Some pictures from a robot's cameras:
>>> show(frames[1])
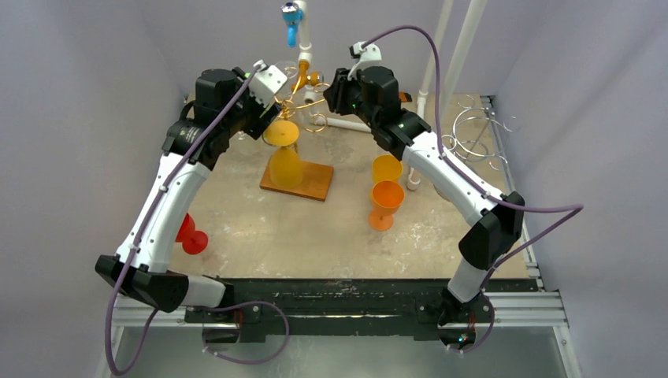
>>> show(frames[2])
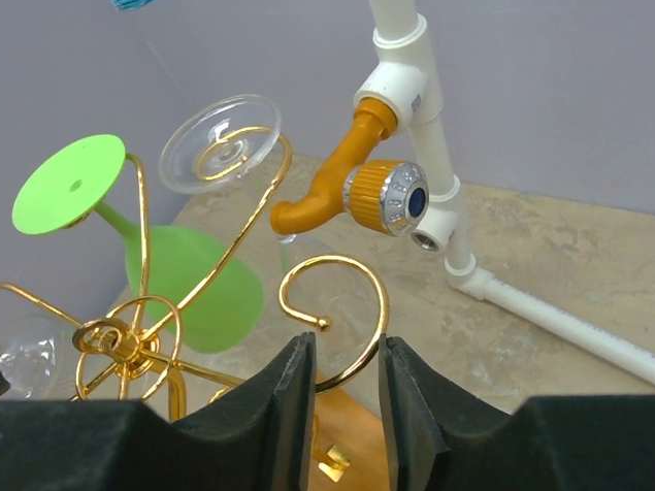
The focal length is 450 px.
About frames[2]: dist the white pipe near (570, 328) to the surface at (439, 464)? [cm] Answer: 42.1 cm
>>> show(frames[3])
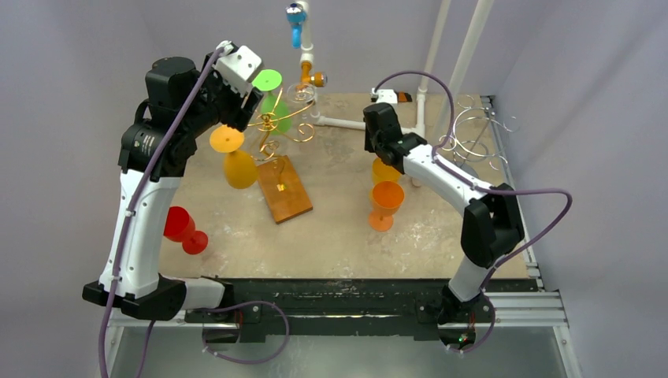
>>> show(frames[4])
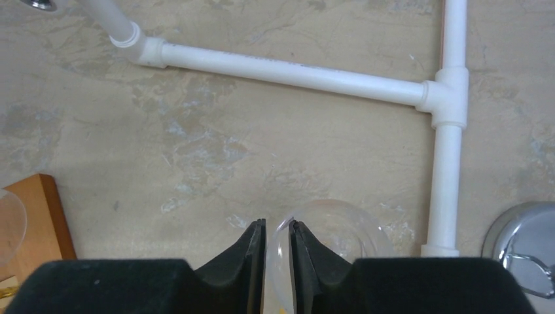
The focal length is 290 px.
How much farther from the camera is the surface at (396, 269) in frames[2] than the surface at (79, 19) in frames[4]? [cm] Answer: 19.0 cm
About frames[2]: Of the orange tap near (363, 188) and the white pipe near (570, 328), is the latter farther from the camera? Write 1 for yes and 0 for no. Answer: 1
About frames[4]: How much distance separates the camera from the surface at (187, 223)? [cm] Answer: 31.2 cm
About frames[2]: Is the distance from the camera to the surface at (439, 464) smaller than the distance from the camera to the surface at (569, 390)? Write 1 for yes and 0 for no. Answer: 1
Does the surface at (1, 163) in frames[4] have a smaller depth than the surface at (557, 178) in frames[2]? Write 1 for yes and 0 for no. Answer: 1
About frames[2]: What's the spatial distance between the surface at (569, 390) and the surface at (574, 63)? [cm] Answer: 30.9 cm
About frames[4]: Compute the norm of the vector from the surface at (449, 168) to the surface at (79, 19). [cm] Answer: 48.4 cm
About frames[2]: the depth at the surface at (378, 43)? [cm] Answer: 27.0 cm
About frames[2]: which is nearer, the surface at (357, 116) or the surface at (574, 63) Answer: the surface at (357, 116)
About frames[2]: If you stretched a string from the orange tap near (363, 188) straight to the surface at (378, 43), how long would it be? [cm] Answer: 10.5 cm
